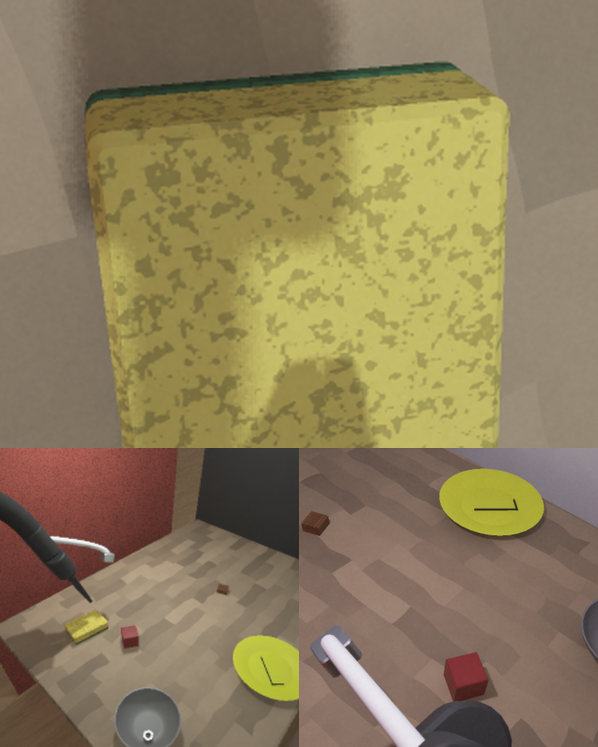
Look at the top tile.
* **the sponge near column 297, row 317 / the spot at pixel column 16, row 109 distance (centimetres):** 6
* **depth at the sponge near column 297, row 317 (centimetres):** 18
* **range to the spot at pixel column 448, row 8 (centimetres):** 19
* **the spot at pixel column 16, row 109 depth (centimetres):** 19
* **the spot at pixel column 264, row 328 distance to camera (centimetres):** 18
